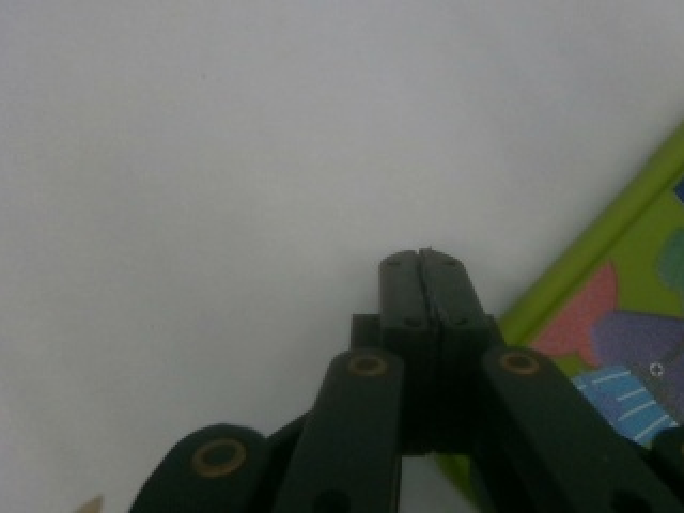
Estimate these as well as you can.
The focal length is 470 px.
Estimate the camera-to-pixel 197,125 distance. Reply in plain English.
Close to 12.9 cm.
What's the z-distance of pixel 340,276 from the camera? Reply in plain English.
It's about 11.8 cm away.
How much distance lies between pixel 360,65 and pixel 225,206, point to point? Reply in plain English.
Roughly 5.3 cm in a straight line.
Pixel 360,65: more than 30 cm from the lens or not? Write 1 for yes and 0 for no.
0
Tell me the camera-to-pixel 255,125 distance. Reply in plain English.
12.7 cm.
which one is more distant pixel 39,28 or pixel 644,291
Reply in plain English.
Pixel 39,28, I'd say.
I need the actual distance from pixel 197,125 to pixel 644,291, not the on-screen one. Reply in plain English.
I get 12.3 cm.
